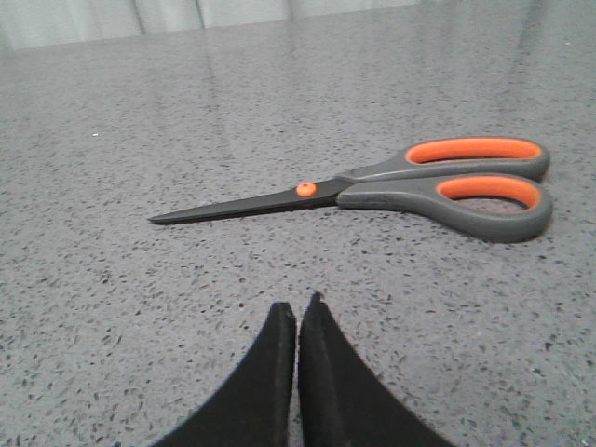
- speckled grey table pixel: (185,102)
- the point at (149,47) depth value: 21 inches
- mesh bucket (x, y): No mesh bucket visible
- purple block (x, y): Not in this picture
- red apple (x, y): Can't see any red apple
